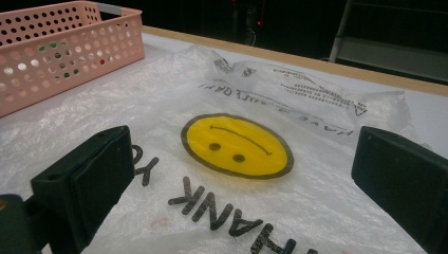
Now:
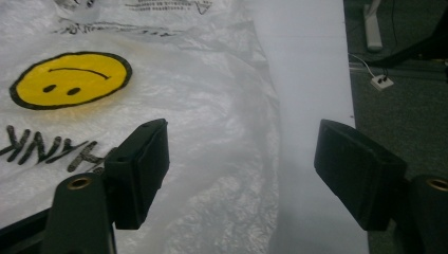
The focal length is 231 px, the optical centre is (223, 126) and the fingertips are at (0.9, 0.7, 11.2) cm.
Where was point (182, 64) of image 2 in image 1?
[346, 164]
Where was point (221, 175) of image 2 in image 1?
out of view
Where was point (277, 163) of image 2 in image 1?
out of view
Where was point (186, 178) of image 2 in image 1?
out of view
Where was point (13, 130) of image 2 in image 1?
[189, 182]
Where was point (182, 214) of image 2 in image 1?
out of view
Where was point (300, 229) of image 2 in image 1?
out of view
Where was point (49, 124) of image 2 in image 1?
[218, 186]
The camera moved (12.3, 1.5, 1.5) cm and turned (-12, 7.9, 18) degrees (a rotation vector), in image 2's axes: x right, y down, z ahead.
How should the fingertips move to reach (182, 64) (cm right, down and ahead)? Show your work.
In image 1: (346, 164)
Lens distortion: small
Without the rotation = (346, 164) rotated by (12, -7.9, -18) degrees = (306, 82)
Parallax in x = 306 - 182 = 124 px
Pixels from centre = 306 - 223 = 83 px
Depth = (focal length * move right - pixels from centre * move ahead) / parallax = (231 * 12.3 - 83 * 1.5) / 124 = (2841.3 - 124.5) / 124 = 2716.8 / 124 = 21.9 cm
Right of the camera = (x - centre x) * depth / focal length = (182 - 223) * 21.9 / 231 = -3.9 cm
Down from the camera = (y - centre y) * depth / focal length = (64 - 126) * 21.9 / 231 = -5.9 cm
From the fingertips = (right, down, depth) - fingertips = (-3.9, -5.9, 21.9) - (0.9, 0.7, 11.2) = (-4.8, -6.6, 10.7) cm
Is that point where the fingertips would close? no
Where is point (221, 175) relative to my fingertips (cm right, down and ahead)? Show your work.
In image 1: out of view, so can't triangulate
Depth: about 14.0 cm
Right of the camera = (x - centre x) * depth / focal length = (221 - 223) * 14.0 / 231 = -0.1 cm
Down from the camera = (y - centre y) * depth / focal length = (175 - 126) * 14.0 / 231 = 3.0 cm
From the fingertips = (right, down, depth) - fingertips = (-0.1, 3.0, 14.0) - (0.9, 0.7, 11.2) = (-1.0, 2.3, 2.8) cm
Is that point where the fingertips would close? no
